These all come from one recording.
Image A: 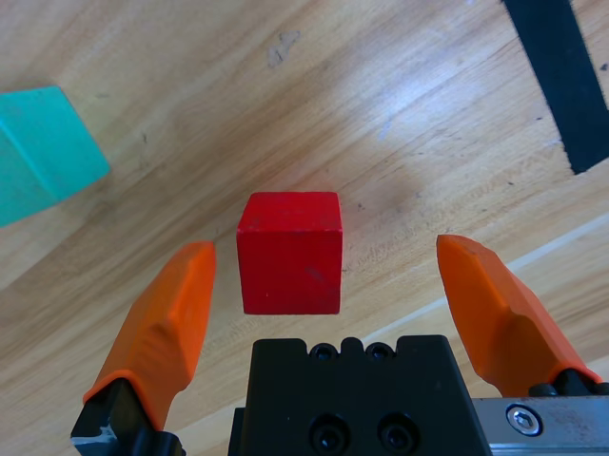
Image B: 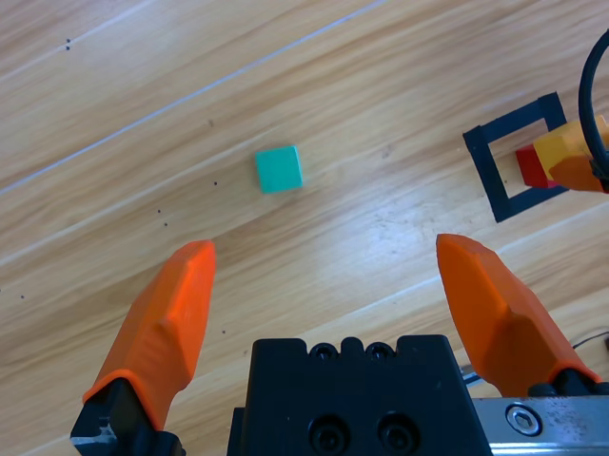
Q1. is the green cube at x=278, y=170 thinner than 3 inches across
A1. Yes.

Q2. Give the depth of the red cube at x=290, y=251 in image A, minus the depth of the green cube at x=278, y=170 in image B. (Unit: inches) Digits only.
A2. -8.4

